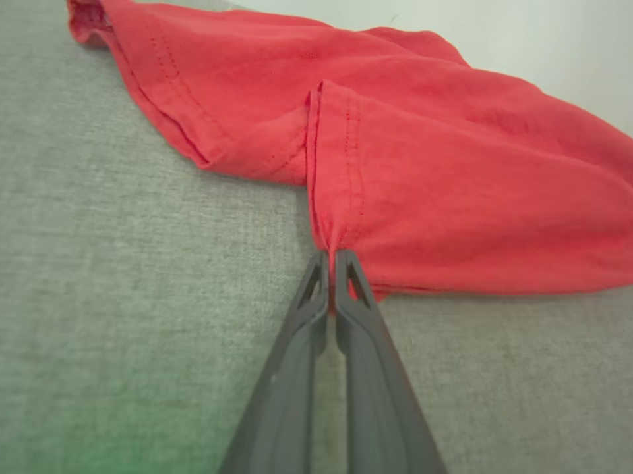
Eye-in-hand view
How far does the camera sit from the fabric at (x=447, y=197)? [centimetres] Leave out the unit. 14.2
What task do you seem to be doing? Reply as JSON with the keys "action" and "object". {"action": "gripping, perhaps to fold or move", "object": "red cloth"}
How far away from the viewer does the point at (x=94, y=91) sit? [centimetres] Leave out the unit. 13.7
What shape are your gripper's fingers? Long and tapered, narrowing towards the tips
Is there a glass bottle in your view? No, there isn't.
